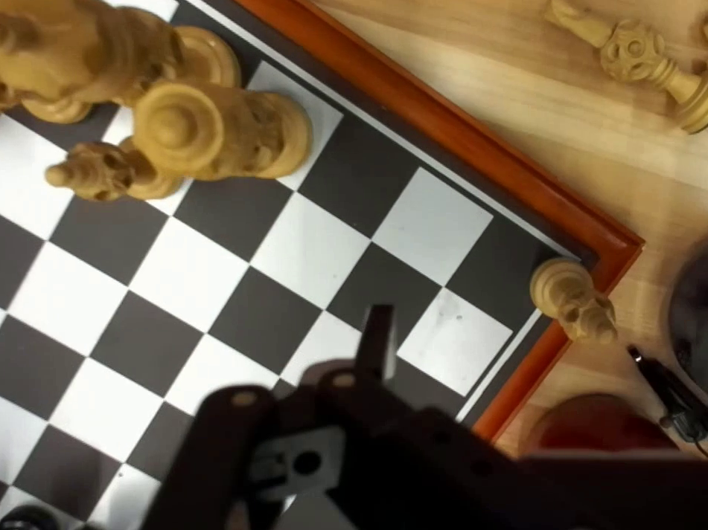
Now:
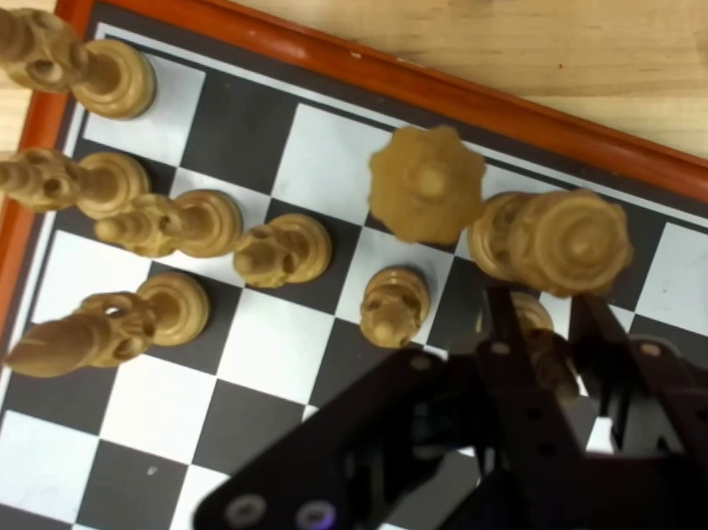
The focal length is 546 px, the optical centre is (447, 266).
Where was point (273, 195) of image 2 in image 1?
hidden
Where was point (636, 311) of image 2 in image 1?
[373, 239]
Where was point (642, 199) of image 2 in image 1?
[403, 139]
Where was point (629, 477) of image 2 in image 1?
on the gripper
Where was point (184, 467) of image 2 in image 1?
out of view
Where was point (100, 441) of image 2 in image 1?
out of view
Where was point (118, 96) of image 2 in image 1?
out of view
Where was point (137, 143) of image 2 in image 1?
out of view
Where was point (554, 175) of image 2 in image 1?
[326, 91]
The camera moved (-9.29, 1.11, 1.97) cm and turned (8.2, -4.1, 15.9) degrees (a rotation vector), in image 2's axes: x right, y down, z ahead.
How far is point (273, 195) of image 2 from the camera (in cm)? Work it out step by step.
In image 1: hidden, so can't triangulate
Depth by eye ~ 22.4 cm
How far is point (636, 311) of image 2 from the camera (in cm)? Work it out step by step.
In image 1: (373, 239)
Lens distortion: small
With the camera's turn undone = (373, 239) rotated by (-8.2, 4.1, -15.9) degrees = (418, 332)
Disparity in x = 418 - 636 = -218 px
Pixels from centre = 418 - 447 = -29 px
Depth = (focal length * move right - pixels from centre * move ahead) / disparity = (546 * (-9.29) - (-29) * 1.97) / (-218) = (-5072.34 - (-57.13)) / (-218) = -5015.21 / (-218) = 23.0 cm
